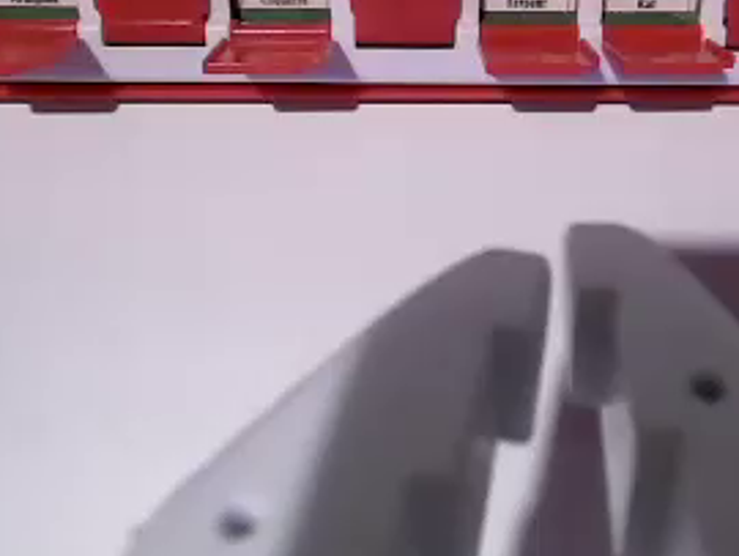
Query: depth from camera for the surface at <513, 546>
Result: ~22.0 cm.
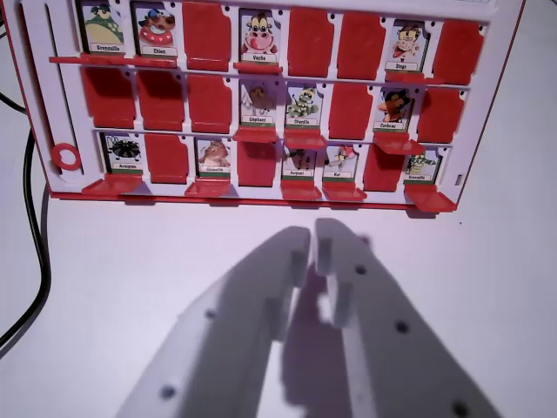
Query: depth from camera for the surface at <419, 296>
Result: ~22.0 cm.
